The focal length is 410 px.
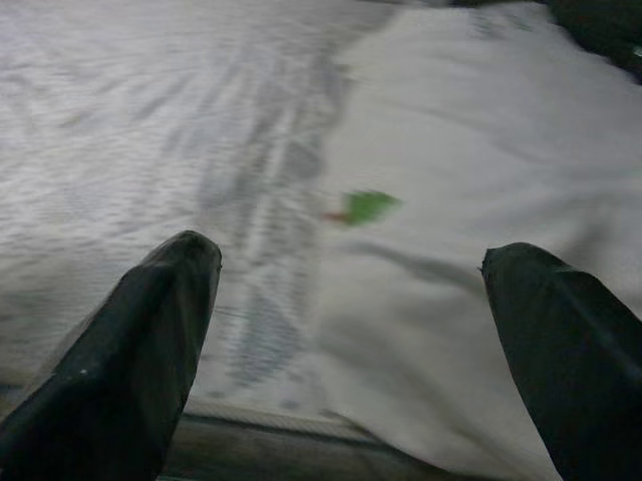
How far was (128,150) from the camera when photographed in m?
0.519

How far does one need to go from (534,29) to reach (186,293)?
50.2cm

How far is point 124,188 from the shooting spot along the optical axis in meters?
0.460

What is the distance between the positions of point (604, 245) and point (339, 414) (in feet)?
0.613

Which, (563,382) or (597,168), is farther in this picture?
(597,168)

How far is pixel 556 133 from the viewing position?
0.912 feet

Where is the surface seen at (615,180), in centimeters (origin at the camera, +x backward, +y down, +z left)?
(-23.8, -3.3, -17.3)

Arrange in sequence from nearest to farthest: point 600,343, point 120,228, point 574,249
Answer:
1. point 600,343
2. point 574,249
3. point 120,228

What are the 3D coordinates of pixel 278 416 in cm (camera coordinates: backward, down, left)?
(-28.7, 12.6, 2.9)

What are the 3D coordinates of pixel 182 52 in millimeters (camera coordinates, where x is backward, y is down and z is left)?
(-808, -365, 273)

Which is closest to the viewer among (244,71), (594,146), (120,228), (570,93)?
(594,146)

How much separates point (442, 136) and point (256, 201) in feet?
0.762

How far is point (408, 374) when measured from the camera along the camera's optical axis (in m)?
0.252

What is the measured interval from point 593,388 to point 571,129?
10.60 inches

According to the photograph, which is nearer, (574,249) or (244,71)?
(574,249)

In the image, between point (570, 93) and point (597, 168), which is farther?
point (570, 93)

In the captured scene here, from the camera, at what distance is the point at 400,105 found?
0.365m

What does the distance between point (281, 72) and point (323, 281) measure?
1.977 feet

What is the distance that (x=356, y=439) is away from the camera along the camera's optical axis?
0.274 m

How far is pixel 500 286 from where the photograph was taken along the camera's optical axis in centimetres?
9.5

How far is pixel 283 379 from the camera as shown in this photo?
1.009 feet

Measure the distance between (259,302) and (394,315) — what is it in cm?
14.6

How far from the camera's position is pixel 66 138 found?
0.529 metres
